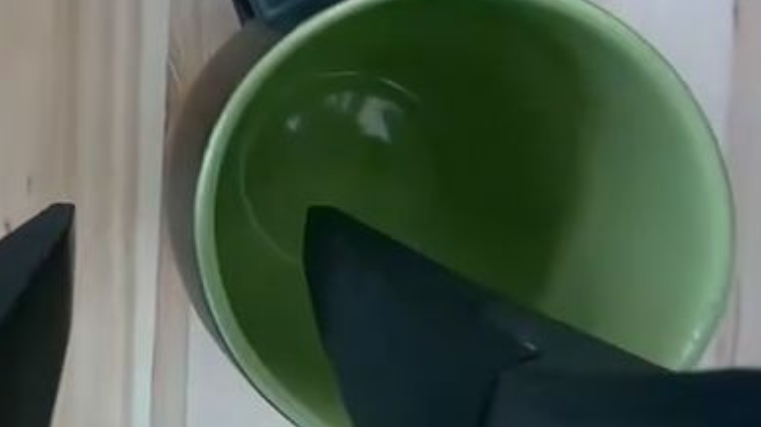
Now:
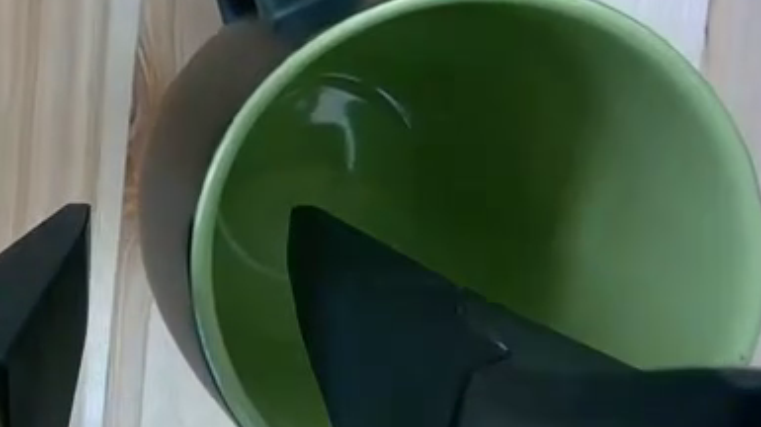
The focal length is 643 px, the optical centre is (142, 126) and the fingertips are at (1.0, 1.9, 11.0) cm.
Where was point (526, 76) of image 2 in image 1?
[511, 62]
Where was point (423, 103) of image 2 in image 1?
[432, 96]
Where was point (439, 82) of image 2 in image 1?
[442, 73]
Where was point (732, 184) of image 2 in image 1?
[701, 171]
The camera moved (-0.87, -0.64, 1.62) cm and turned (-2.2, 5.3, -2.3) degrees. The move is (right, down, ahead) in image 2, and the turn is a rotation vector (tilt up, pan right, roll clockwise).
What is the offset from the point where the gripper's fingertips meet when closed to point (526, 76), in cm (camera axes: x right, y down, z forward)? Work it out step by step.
Match in image 1: (511, 62)
Lens distortion: small
Corrected for the turn = (511, 62) rotated by (2.2, -5.3, 2.3) degrees = (440, 54)
Shift in x = 440 - 526 = -86 px
Pixels from centre = 440 - 142 = 298 px
Depth = (focal length * move right - pixels from centre * move ahead) / shift = (643 * (-0.87) - 298 * 1.62) / (-86) = (-559.41 - 482.76) / (-86) = -1042.17 / (-86) = 12.1 cm
Right of the camera = (x - centre x) * depth / focal length = (526 - 142) * 12.1 / 643 = 7.2 cm
Down from the camera = (y - centre y) * depth / focal length = (76 - 126) * 12.1 / 643 = -0.9 cm
Offset = (right, down, depth) - fingertips = (7.2, -0.9, 12.1) - (1.0, 1.9, 11.0) = (6.2, -2.8, 1.1) cm
Would the fingertips close on that exact spot? no
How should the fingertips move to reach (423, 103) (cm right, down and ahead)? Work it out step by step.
Match in image 1: (432, 96)
Lens distortion: small
Corrected for the turn = (432, 96) rotated by (2.2, -5.3, 2.3) degrees = (365, 83)
Shift in x = 365 - 423 = -58 px
Pixels from centre = 365 - 142 = 223 px
Depth = (focal length * move right - pixels from centre * move ahead) / shift = (643 * (-0.87) - 223 * 1.62) / (-58) = (-559.41 - 361.26) / (-58) = -920.67 / (-58) = 15.9 cm
Right of the camera = (x - centre x) * depth / focal length = (423 - 142) * 15.9 / 643 = 6.9 cm
Down from the camera = (y - centre y) * depth / focal length = (103 - 126) * 15.9 / 643 = -0.6 cm
Offset = (right, down, depth) - fingertips = (6.9, -0.6, 15.9) - (1.0, 1.9, 11.0) = (5.9, -2.5, 4.9) cm
Would the fingertips close on that exact spot? no
